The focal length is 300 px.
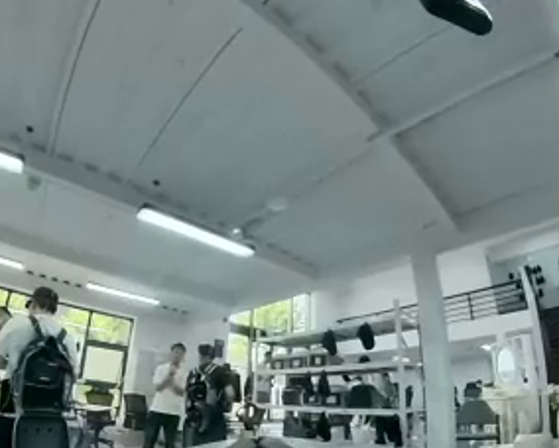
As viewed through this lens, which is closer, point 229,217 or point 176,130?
point 176,130

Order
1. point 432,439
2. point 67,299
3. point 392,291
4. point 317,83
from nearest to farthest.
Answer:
point 317,83, point 432,439, point 67,299, point 392,291

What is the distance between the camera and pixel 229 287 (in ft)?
16.693

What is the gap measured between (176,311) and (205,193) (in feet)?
13.171

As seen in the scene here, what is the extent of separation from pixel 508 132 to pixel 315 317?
20.672 feet

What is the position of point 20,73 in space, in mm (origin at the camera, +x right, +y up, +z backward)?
(-1753, 1153, -1629)

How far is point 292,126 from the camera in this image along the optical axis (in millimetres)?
2220

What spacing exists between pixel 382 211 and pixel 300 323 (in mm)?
5196

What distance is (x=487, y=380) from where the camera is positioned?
20.299 ft

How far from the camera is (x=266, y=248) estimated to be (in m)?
3.705

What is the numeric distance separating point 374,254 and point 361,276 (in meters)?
0.377

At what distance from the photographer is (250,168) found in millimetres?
2593

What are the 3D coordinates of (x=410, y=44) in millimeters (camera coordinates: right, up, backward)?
(767, 1089, -1642)

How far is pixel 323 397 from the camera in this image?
9.198ft

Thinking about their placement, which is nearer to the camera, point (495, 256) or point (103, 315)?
point (103, 315)

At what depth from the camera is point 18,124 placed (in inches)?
77.88

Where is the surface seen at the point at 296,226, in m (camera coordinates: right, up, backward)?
(0.187, -0.030, -3.353)

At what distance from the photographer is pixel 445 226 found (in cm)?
312.4

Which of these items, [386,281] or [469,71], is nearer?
[469,71]

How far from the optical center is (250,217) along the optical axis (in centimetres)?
307.9

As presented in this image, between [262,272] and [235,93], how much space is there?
115.84 inches

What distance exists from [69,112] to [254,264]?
2.948 meters

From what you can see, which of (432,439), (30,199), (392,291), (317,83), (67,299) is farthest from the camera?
(392,291)
